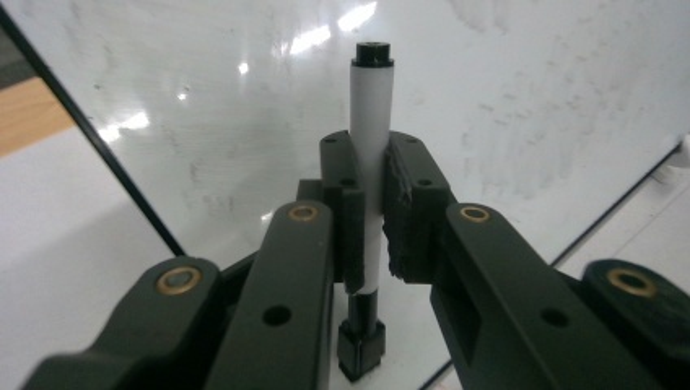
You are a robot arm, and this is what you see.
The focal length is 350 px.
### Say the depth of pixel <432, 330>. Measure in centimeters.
16.0

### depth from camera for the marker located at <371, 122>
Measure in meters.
0.098

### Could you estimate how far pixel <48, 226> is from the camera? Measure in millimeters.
226

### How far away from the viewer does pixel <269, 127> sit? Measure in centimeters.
12.1

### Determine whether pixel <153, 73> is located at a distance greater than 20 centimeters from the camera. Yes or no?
No.

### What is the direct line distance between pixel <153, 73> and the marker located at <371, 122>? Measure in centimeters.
6.7

